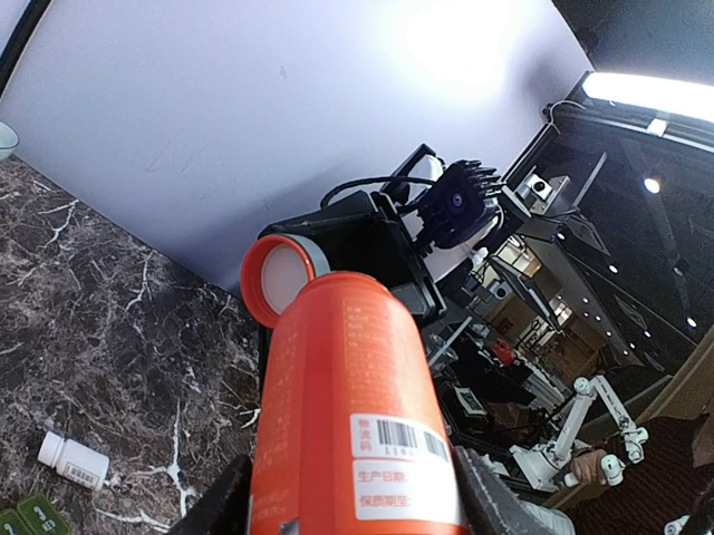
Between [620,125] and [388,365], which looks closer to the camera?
[388,365]

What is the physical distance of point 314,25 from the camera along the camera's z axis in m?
0.59

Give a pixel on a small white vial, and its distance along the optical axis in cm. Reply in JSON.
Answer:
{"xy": [73, 460], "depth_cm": 22.4}

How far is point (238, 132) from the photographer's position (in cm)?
65.3

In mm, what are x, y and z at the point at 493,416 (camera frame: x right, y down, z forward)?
(1370, 1374, 3236)

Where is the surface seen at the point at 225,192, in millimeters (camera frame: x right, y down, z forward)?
(-232, -148, 697)

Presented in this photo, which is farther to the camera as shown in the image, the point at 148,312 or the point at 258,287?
the point at 148,312

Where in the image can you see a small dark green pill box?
[28, 519]

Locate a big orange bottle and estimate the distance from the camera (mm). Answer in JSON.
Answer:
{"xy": [348, 401], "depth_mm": 81}

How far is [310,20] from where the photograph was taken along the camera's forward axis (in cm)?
58.5

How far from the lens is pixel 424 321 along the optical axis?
0.24 metres

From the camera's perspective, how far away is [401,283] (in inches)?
9.39

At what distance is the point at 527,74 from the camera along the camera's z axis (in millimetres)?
697

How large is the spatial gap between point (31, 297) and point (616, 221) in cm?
518.8

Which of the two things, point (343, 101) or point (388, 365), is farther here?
point (343, 101)

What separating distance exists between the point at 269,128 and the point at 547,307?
66.6 centimetres

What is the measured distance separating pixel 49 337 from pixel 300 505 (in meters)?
0.41

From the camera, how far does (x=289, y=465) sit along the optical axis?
0.07 metres

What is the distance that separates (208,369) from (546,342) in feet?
17.32

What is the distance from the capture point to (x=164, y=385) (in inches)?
16.14
